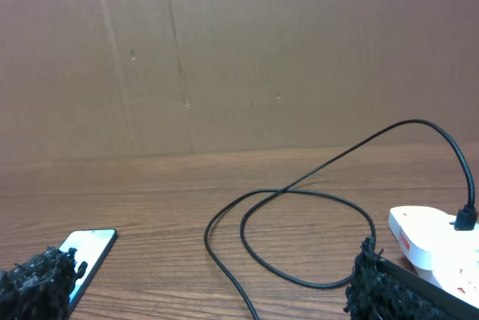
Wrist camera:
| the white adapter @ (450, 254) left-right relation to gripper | right |
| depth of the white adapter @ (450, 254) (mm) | 258 |
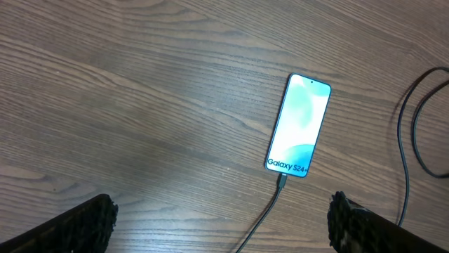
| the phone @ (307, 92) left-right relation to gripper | right |
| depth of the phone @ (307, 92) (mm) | 361 |
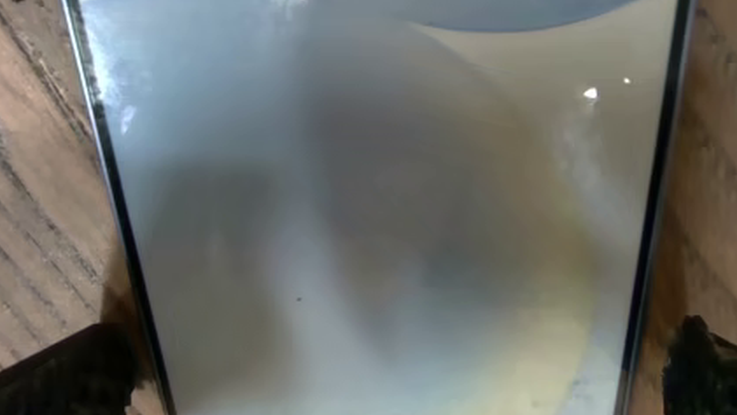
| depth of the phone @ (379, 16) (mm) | 71 |
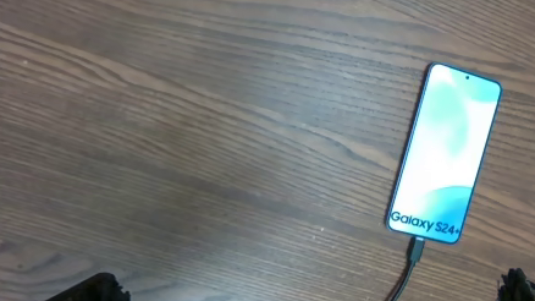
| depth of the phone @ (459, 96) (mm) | 361 |
